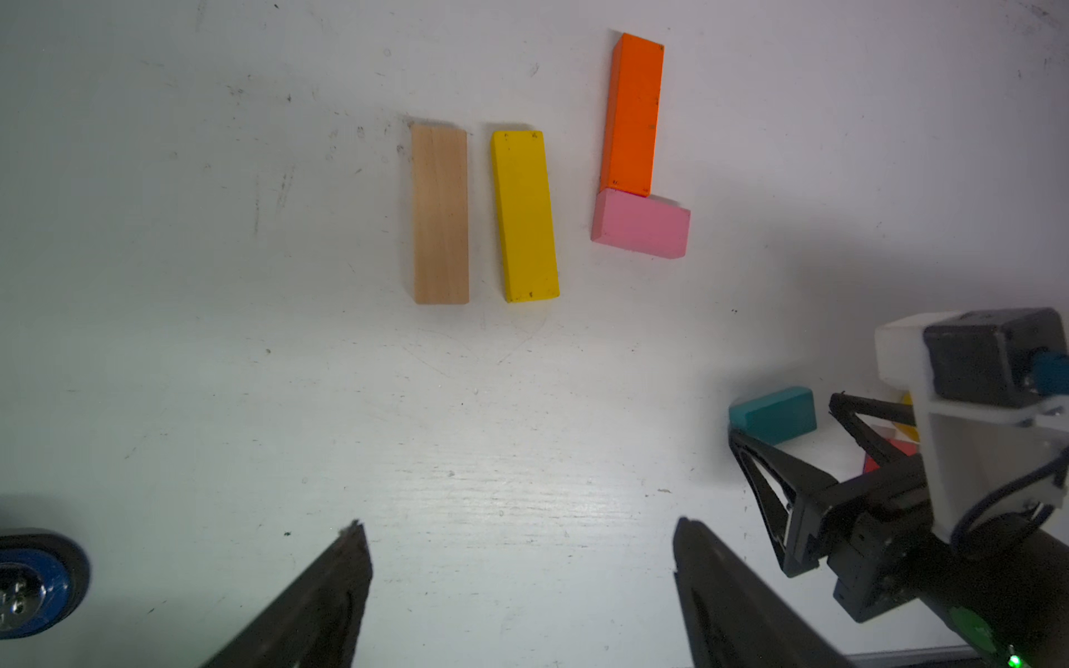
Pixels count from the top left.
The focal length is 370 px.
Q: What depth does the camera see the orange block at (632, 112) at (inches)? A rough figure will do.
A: 9 in
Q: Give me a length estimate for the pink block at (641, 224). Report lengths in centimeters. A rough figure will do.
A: 6 cm
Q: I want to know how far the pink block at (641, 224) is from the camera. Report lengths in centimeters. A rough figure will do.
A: 23 cm
